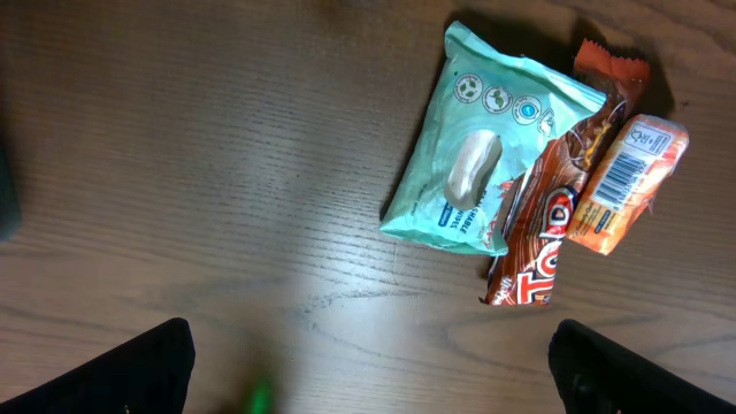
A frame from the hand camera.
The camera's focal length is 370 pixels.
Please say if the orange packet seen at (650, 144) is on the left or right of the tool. right
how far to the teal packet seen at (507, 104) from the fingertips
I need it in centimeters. 14 cm
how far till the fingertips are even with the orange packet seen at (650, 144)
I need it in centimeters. 12 cm
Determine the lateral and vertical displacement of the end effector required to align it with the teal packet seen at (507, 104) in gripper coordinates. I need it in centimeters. 7 cm right / 4 cm up
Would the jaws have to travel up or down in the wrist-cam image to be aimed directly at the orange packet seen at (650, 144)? up
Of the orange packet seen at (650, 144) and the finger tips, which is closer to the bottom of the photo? the finger tips
